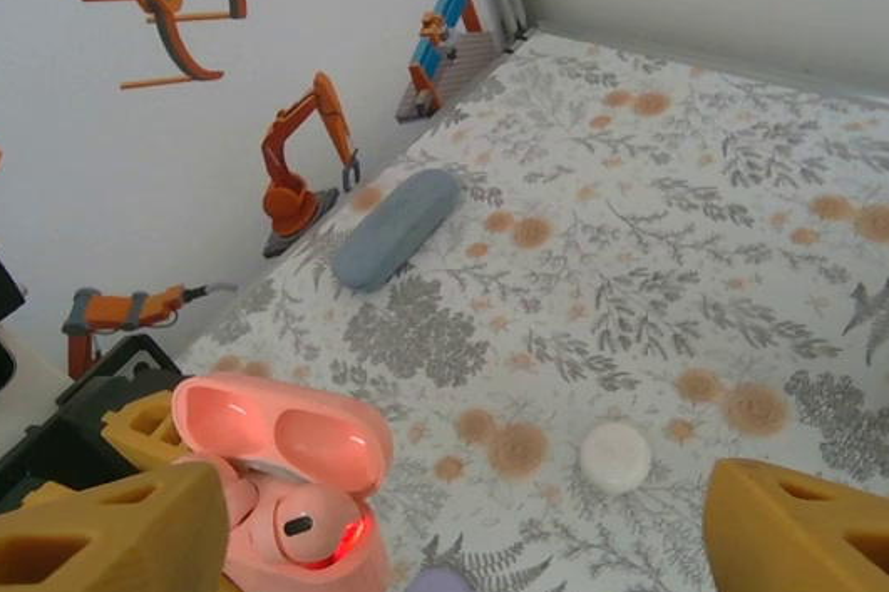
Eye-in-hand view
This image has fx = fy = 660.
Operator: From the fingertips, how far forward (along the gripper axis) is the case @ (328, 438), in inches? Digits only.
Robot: 1.8
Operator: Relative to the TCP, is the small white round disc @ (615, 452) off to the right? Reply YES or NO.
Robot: YES
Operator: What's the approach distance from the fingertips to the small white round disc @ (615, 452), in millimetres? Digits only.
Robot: 280
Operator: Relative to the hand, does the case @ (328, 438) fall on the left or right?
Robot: left
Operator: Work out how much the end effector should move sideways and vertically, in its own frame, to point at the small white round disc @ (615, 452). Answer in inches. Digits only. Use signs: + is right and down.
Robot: 4.2, 10.0
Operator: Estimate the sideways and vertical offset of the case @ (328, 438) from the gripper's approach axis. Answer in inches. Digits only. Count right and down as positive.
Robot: -1.2, 1.2
